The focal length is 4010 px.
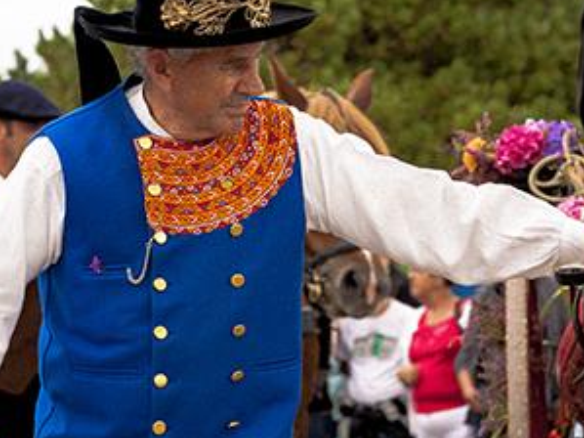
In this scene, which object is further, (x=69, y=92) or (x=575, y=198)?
(x=69, y=92)

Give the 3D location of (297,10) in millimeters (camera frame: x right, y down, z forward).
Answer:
(14, -509, 9814)

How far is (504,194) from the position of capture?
30.2 ft

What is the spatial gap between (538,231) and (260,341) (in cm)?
68

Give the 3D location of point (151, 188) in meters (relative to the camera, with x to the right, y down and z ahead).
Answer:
(-0.32, -0.07, 9.09)

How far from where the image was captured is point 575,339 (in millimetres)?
13222

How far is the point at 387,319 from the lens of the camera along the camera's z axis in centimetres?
2394

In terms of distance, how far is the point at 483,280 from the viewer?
9178mm

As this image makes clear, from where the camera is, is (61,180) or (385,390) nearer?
(61,180)

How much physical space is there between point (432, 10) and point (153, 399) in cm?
4075

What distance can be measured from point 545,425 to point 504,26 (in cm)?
3431

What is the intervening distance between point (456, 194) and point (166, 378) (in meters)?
0.83

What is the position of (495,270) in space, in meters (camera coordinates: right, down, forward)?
(0.46, 0.12, 9.17)

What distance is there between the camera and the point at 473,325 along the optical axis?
1662cm

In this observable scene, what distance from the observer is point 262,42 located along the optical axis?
30.5 feet

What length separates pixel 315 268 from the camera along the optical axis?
60.3ft

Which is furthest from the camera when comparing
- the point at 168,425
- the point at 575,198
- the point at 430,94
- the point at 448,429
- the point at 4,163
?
the point at 430,94

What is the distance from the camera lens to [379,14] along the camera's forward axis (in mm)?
48999

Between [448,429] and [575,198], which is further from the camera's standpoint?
[448,429]

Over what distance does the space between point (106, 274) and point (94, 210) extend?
148 mm

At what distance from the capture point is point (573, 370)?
43.5 ft

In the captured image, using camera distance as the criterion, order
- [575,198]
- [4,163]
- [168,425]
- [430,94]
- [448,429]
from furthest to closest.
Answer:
[430,94], [448,429], [4,163], [575,198], [168,425]

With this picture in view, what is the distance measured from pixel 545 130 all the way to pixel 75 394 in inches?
241
